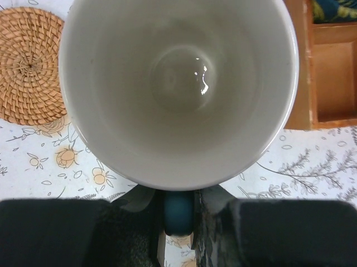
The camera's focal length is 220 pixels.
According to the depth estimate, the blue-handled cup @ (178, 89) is 15.3cm from the camera.
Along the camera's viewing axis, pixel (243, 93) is 9.7cm out.
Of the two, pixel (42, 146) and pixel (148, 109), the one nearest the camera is pixel (148, 109).
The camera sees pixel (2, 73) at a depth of 19.6cm.
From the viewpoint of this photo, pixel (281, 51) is 7.6cm away.
